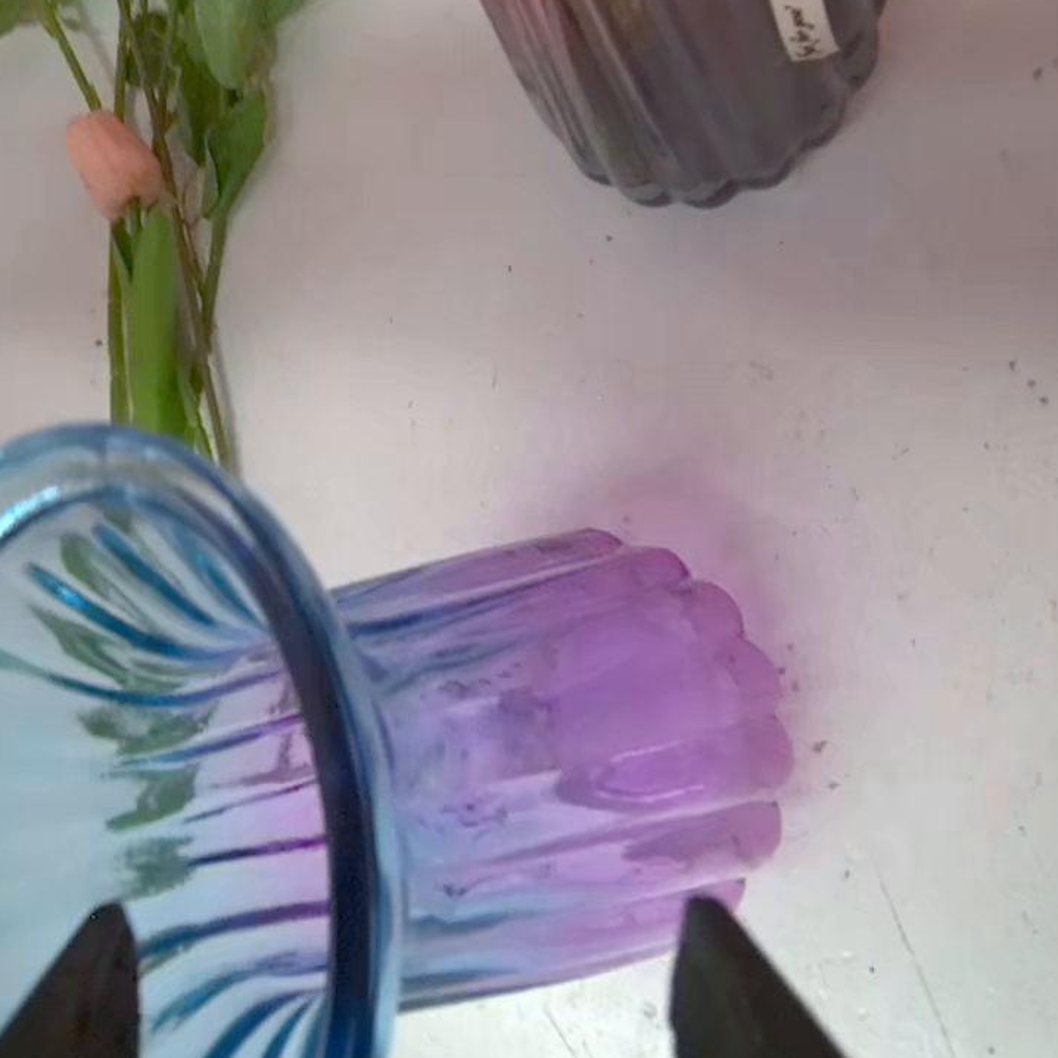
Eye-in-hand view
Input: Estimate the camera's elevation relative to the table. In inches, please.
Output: roughly 12.0in
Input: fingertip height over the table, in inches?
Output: roughly 8.6in
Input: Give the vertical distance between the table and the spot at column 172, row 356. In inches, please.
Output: roughly 0.7in
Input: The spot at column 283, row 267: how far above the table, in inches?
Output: roughly 0.0in
